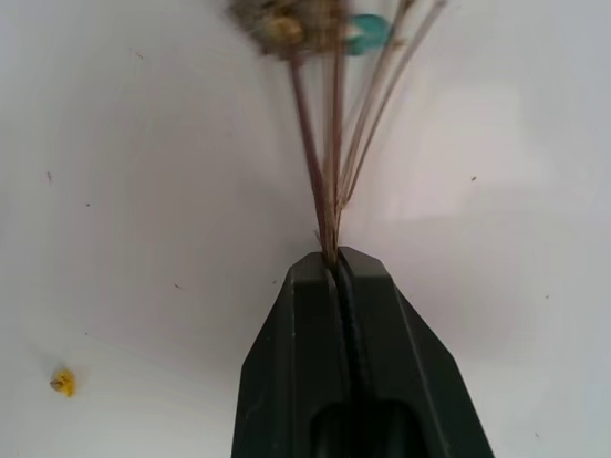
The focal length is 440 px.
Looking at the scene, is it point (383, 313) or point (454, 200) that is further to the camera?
point (454, 200)

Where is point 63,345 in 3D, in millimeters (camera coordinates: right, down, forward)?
(-66, 32, 118)

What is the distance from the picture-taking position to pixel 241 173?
10.5 cm

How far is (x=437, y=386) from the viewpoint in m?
0.06

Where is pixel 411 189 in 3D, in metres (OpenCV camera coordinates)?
(0.025, -0.009, 0.103)

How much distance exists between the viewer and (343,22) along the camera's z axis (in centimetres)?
9.3

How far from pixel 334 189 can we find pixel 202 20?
0.05m

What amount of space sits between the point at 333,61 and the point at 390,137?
0.84 inches

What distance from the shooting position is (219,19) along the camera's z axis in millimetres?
103

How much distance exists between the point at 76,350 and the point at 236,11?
3.84 inches

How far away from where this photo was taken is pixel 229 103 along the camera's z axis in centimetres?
10.4

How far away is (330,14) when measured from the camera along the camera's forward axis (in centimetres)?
9.1

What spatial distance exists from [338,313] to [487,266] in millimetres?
53

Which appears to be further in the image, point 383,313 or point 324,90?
point 324,90

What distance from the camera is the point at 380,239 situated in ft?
0.34

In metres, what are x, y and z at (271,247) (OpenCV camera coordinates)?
(-0.008, 0.004, 0.104)

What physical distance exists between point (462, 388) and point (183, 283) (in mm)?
70

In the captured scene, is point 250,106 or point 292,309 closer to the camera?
point 292,309

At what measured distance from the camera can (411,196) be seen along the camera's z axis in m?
0.10

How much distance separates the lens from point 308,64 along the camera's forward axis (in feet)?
0.30

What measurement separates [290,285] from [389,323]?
0.02 m
